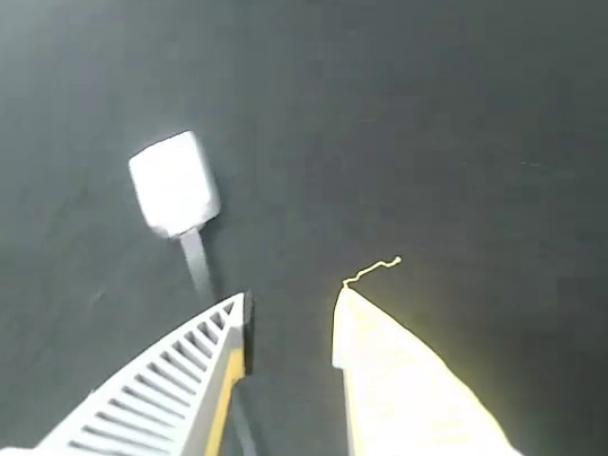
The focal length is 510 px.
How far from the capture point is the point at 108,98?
12.69 inches

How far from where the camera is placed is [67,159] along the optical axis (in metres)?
0.304

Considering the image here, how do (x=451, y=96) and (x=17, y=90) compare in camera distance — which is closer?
(x=451, y=96)

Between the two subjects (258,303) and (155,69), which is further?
(155,69)

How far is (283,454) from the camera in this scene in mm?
205

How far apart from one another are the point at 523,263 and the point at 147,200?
17.8 cm

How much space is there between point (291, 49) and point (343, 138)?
79 millimetres

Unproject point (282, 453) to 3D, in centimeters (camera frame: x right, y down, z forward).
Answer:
(-0.9, 8.9, 20.5)

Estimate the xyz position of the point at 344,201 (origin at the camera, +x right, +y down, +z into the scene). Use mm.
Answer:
(20, -13, 254)

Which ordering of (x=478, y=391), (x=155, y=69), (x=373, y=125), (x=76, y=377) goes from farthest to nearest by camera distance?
(x=155, y=69) → (x=373, y=125) → (x=76, y=377) → (x=478, y=391)

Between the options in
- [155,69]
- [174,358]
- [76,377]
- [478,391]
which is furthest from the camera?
[155,69]

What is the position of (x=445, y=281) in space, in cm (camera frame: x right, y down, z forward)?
(6.1, 2.3, 22.7)

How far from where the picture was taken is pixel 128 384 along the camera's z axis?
91 mm

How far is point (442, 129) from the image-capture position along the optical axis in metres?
0.265

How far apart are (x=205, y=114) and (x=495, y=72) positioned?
0.530 ft

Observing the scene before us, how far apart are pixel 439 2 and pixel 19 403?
312mm

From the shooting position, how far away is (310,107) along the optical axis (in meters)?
0.288

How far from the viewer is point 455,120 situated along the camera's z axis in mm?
267

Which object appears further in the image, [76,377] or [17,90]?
[17,90]

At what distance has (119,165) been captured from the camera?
0.963ft

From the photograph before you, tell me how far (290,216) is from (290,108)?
7.1cm

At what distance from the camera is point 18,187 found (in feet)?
0.984

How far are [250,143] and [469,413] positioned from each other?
21.8 cm
